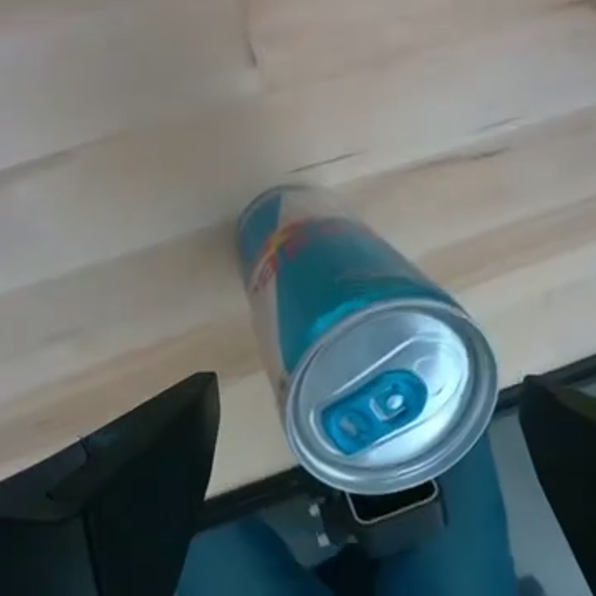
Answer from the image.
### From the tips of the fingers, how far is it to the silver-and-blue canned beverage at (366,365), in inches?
The fingertips are 0.4 inches from the silver-and-blue canned beverage at (366,365).

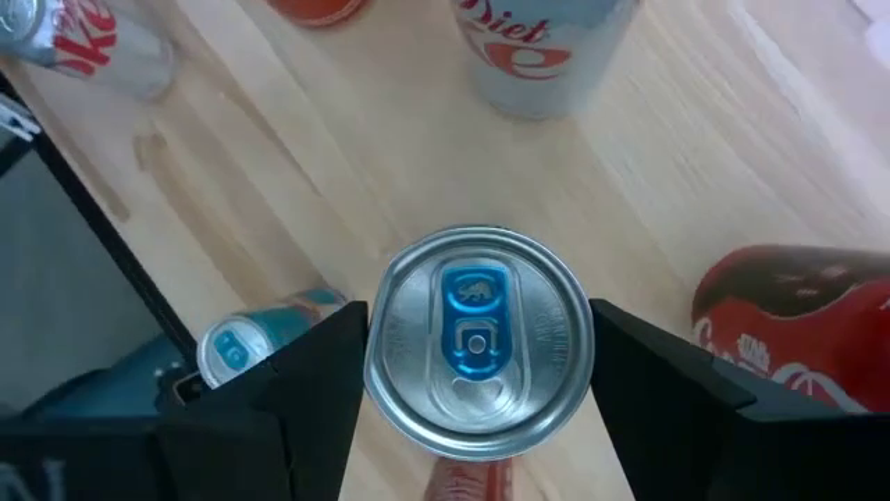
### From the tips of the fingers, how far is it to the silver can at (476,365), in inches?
The fingertips are 0.5 inches from the silver can at (476,365).

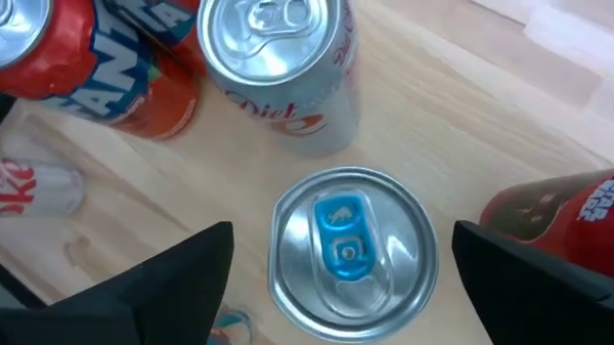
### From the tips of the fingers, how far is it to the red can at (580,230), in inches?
The fingertips are 3.1 inches from the red can at (580,230).

